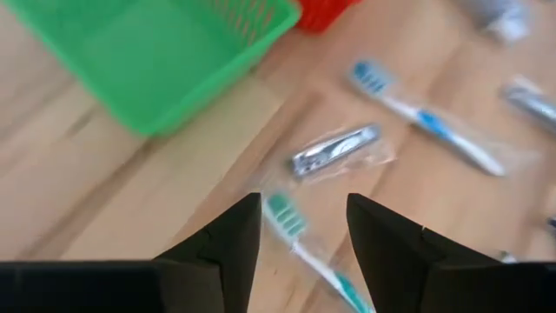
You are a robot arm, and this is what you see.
**What would the coordinates of the silvery nail clipper be in the camera's reference frame (x forward, y left, z up), in mm?**
(206, -40, 7)

